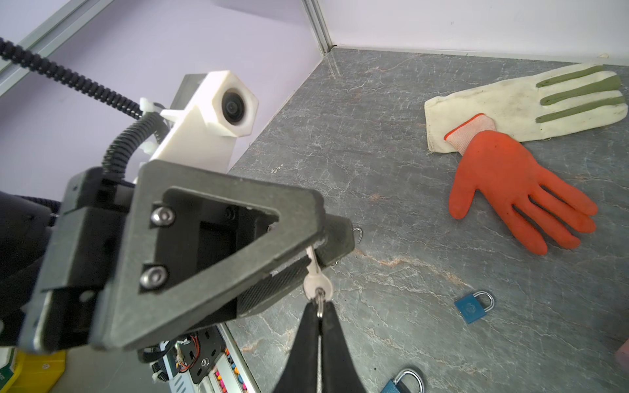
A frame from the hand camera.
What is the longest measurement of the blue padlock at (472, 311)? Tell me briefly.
It measures roughly 1.8 inches.
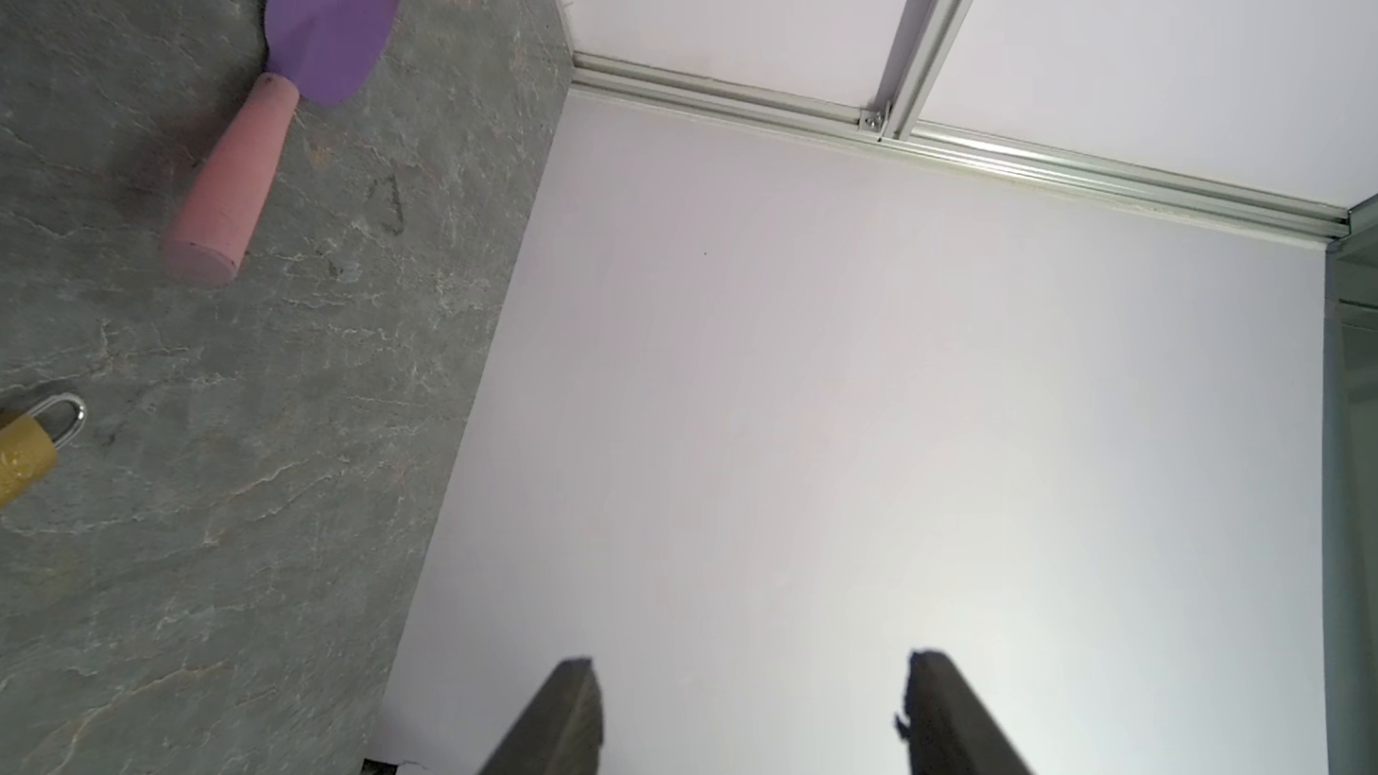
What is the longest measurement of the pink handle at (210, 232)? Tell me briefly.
It measures roughly 4.1 inches.
